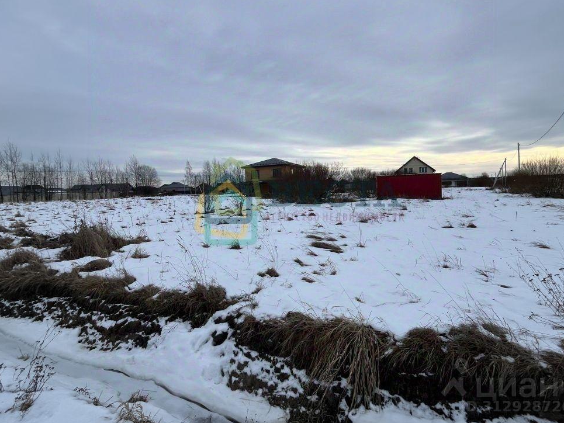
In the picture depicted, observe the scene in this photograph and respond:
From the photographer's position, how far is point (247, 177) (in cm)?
1669

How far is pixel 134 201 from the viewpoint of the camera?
20692 mm

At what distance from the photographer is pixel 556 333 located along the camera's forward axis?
2.69 m

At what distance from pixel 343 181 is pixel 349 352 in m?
18.6

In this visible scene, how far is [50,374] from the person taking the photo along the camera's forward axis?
318cm

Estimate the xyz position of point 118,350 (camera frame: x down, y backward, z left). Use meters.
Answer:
(1.81, -3.74, 2.12)

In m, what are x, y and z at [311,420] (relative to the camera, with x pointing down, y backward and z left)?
(1.90, -2.58, -0.28)

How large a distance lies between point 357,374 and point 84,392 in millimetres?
2755

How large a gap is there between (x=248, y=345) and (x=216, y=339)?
0.45 m

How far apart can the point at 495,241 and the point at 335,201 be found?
11973mm

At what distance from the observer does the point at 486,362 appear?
2466 mm

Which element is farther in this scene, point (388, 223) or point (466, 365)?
point (388, 223)

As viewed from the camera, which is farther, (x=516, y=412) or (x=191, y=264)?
(x=191, y=264)

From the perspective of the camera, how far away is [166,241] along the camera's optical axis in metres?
7.44

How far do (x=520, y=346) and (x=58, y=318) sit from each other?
19.9ft

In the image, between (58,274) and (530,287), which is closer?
(530,287)

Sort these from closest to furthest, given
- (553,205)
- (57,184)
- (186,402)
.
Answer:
(186,402) < (553,205) < (57,184)

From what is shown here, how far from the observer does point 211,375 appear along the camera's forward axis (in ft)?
10.5

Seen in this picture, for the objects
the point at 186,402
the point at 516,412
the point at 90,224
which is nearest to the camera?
the point at 516,412

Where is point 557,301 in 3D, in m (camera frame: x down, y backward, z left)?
(1.08, -3.20, -3.34)

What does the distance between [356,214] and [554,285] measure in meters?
8.16

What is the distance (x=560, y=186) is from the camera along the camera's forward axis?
16.1 meters

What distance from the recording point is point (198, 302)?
159 inches
